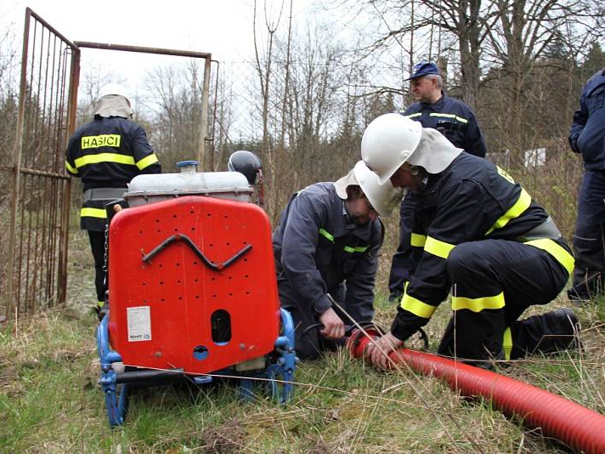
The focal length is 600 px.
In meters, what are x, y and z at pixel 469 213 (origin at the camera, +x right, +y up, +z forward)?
(0.78, 0.06, 2.82)

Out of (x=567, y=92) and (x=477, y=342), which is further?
(x=567, y=92)

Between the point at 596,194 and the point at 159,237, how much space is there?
2.96m

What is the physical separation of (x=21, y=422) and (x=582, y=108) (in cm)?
397

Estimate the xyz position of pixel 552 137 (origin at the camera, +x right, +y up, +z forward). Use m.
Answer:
(3.02, 1.08, 7.25)

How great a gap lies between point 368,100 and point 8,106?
29.7 feet

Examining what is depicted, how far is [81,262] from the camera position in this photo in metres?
9.45

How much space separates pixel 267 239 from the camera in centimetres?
261

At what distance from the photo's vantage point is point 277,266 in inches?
143

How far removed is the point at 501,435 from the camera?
2.10 m

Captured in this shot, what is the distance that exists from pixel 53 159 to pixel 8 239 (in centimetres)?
84

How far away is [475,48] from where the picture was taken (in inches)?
580

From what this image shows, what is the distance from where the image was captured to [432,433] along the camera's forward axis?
2.15 metres

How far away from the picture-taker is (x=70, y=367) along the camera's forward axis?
361cm

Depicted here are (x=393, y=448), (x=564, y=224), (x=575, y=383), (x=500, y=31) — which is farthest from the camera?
(x=500, y=31)

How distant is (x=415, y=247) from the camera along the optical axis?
358cm

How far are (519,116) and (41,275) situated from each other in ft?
19.7

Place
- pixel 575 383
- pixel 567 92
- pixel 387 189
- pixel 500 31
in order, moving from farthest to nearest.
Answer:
pixel 500 31 → pixel 567 92 → pixel 387 189 → pixel 575 383

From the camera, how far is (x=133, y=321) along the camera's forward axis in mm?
2466

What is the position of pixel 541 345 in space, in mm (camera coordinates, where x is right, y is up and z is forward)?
(1275, -632, 3205)

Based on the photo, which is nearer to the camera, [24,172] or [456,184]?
[456,184]

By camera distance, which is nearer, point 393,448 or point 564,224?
point 393,448

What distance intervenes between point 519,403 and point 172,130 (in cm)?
1988
